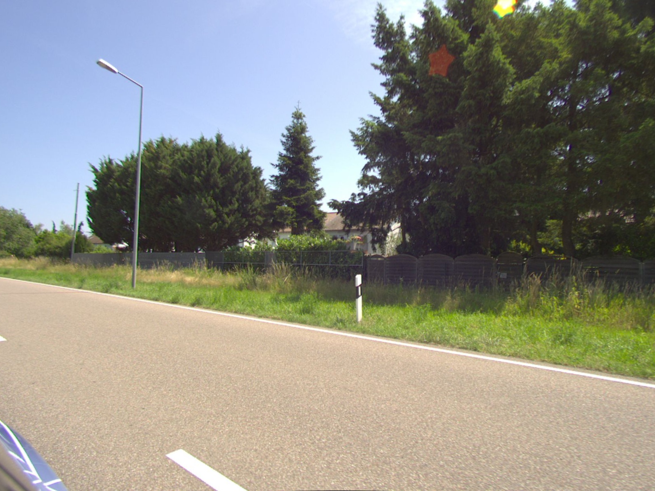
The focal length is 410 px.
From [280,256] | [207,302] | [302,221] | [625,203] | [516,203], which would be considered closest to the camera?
[207,302]

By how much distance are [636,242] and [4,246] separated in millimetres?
82099

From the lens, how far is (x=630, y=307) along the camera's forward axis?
26.8 ft

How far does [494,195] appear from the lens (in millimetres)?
13021

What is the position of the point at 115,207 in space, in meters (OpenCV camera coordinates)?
(-17.83, -3.15, 35.14)

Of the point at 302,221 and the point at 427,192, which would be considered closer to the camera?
the point at 427,192

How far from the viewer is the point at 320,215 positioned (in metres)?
30.9

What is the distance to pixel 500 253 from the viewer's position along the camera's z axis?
19.4 m

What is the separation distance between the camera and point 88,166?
128 feet

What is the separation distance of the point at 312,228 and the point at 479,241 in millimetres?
14142

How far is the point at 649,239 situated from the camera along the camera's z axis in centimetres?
1326

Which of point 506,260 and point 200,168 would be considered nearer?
point 506,260

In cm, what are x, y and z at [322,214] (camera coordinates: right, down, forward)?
(-31, -230, 3098)

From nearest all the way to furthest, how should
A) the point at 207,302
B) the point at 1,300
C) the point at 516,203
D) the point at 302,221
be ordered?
1. the point at 207,302
2. the point at 516,203
3. the point at 1,300
4. the point at 302,221

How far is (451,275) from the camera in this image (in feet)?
59.9

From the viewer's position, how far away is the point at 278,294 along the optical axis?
14.7 metres

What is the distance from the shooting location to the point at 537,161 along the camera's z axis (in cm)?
1208

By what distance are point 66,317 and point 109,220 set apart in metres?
28.9

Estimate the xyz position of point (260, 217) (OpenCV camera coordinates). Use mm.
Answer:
(-5843, -2431, 35946)

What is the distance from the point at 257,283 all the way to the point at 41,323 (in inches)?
347

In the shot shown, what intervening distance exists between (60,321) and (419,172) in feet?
49.8

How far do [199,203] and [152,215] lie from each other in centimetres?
432
